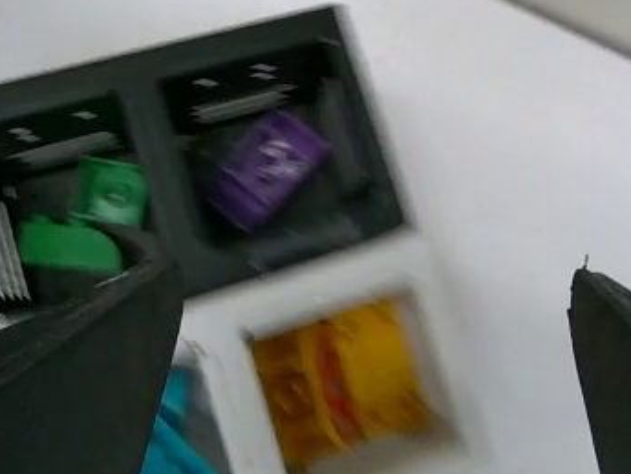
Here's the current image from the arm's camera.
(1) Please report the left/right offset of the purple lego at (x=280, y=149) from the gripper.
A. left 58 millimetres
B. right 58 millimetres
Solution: A
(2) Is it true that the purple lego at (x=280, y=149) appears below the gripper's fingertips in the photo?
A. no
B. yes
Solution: A
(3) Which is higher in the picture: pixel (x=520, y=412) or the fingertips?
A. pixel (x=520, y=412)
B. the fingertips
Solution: B
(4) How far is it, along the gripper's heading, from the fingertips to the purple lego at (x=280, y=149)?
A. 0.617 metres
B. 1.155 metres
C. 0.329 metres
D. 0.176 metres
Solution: D
